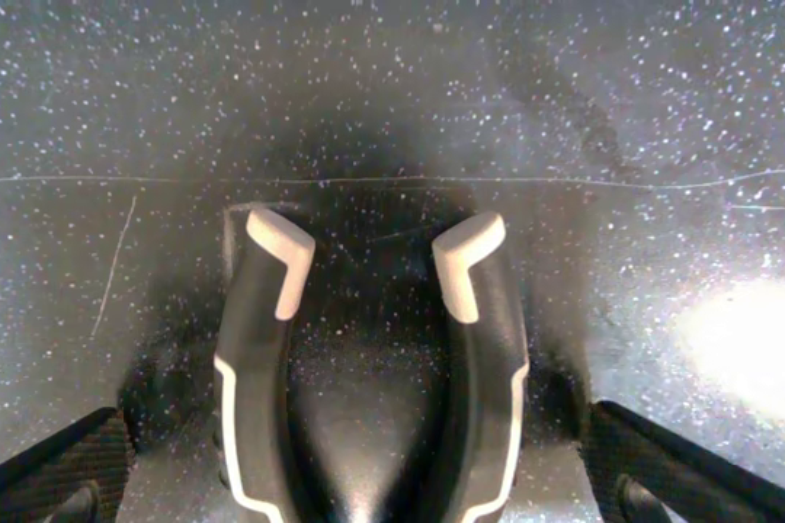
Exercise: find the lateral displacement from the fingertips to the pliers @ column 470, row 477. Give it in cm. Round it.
2 cm to the right

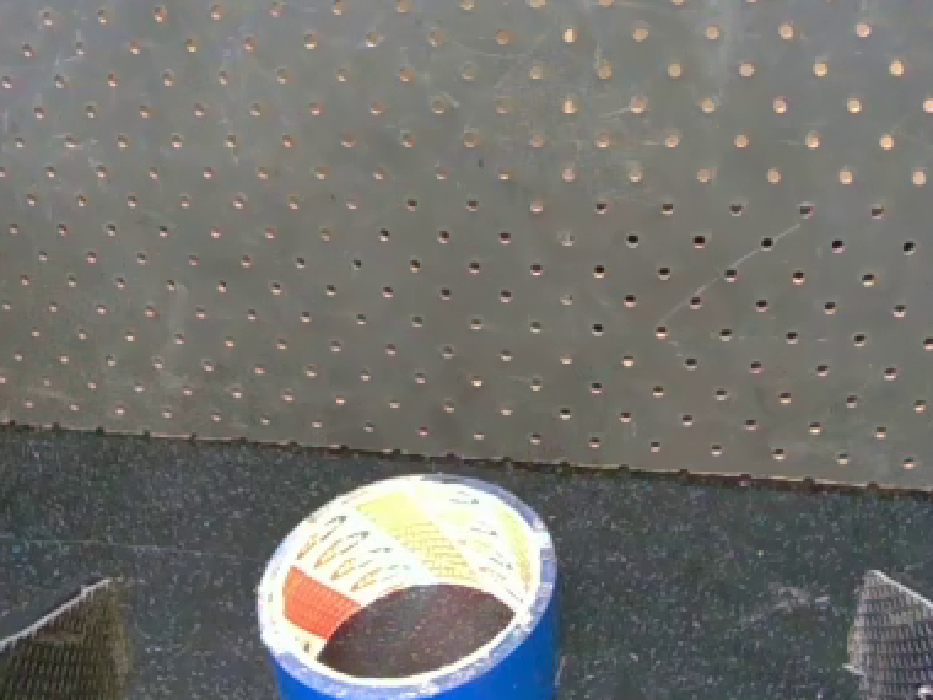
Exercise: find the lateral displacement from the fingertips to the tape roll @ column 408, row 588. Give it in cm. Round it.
3 cm to the left

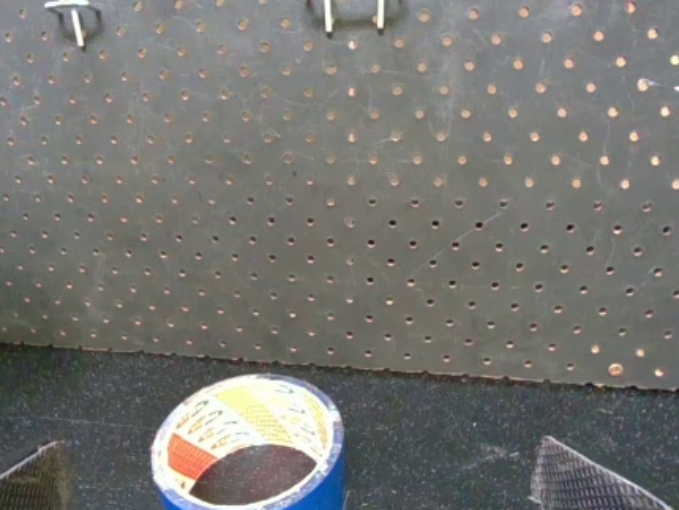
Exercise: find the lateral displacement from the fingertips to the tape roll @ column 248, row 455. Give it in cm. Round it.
3 cm to the left

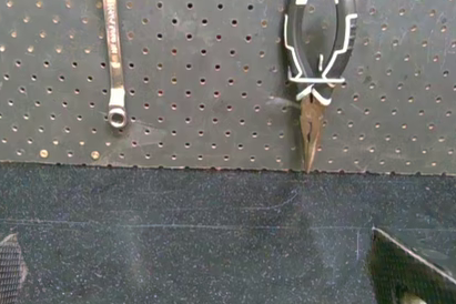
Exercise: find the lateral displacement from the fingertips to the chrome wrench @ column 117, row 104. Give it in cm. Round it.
8 cm to the left

